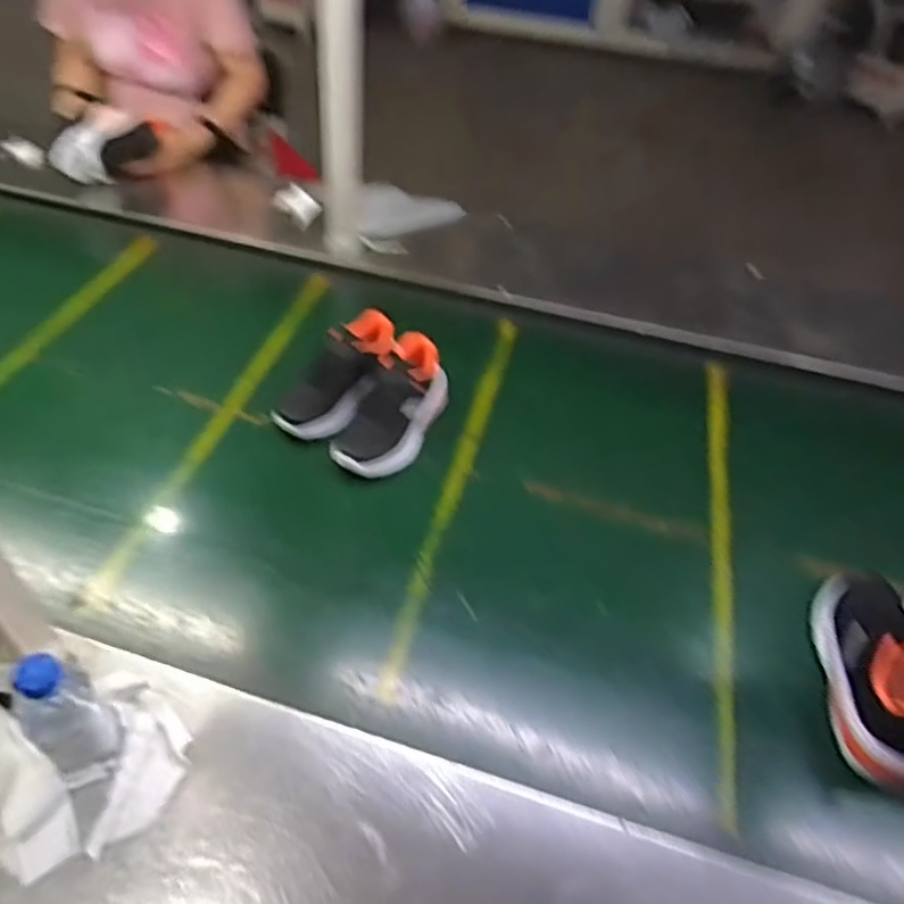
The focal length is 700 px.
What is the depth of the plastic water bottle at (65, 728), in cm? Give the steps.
Opposite edges: (20, 658), (108, 775)
Actual size ≈ 12.5 cm
Apparent size = √((108 - 20)² + (775 - 658)²) = 146 px
Depth = focal length · actual size / apparent size = 700 · 12.5 / 146 = 59.9 cm
